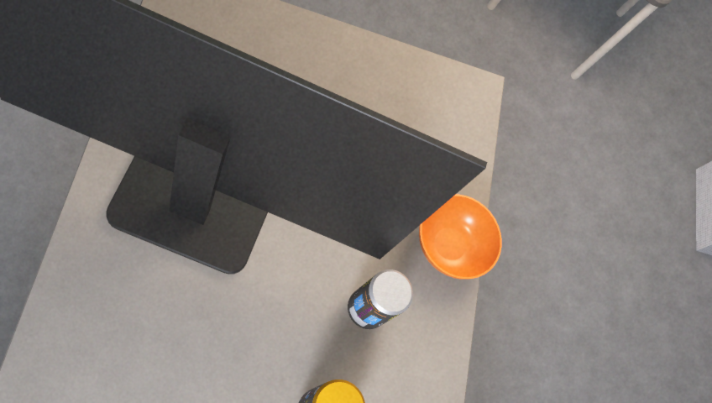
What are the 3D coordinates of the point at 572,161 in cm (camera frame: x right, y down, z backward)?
(71.6, -13.2, -234.7)

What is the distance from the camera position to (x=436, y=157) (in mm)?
737

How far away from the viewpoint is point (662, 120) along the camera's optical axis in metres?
2.52

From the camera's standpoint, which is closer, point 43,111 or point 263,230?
point 43,111

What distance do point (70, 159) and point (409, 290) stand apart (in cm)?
123.3

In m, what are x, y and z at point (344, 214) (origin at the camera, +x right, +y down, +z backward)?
(-0.015, 0.017, -0.939)

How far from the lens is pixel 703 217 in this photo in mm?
2374

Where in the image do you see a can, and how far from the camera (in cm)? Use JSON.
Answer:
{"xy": [380, 299], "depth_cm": 99.3}

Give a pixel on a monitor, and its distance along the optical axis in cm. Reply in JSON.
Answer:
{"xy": [218, 107], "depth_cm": 79.0}

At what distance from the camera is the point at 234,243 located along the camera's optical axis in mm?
1078

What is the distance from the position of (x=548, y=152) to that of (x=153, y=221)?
159.6cm

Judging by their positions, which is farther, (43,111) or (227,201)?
(227,201)

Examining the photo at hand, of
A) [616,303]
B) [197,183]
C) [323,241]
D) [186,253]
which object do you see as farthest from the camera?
[616,303]

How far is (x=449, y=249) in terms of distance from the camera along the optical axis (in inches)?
46.59

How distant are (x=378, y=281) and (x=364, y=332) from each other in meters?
0.13

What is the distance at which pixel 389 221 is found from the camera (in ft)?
3.00

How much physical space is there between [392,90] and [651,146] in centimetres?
153.8

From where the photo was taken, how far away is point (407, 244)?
1169 millimetres

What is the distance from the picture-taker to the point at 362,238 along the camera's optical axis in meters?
0.99
